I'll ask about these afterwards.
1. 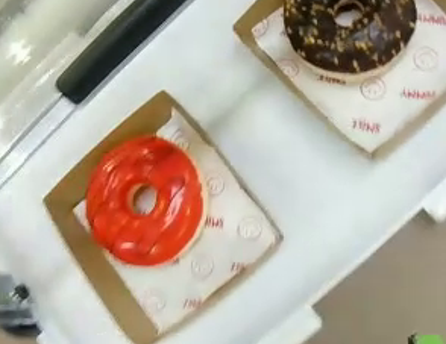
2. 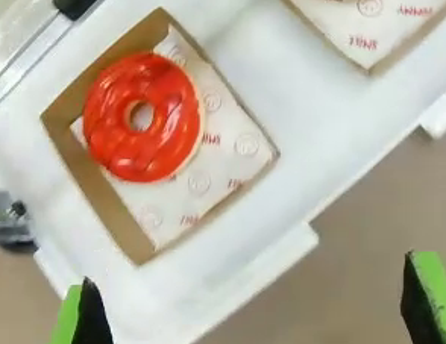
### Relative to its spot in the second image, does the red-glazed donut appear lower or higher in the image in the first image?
lower

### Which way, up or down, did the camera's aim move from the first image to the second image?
down

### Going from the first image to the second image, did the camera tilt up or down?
down

